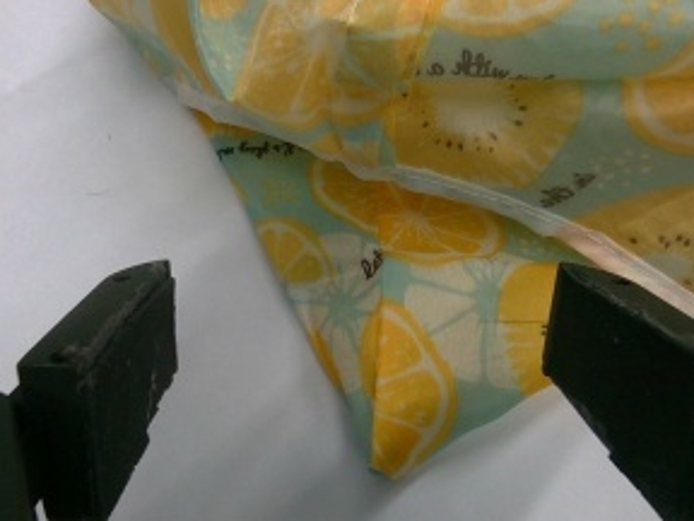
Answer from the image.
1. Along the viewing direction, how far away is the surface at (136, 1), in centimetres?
13.6 centimetres.
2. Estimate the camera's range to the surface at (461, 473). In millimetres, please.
129 millimetres.
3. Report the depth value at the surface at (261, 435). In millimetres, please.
130 millimetres.
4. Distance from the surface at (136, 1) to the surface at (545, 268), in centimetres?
12.8 centimetres.
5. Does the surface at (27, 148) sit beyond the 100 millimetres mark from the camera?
Yes.
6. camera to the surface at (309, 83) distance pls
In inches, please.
4.1 inches.
